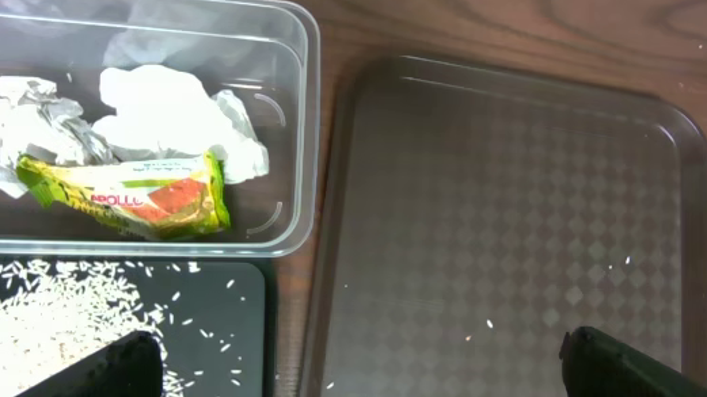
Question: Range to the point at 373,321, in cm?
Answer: 30.6 cm

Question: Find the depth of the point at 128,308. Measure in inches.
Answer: 11.2 in

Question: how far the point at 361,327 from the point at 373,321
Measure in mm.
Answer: 9 mm

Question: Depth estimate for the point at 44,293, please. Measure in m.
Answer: 0.280 m

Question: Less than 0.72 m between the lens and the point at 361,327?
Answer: yep

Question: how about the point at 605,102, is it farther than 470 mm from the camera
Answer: nope

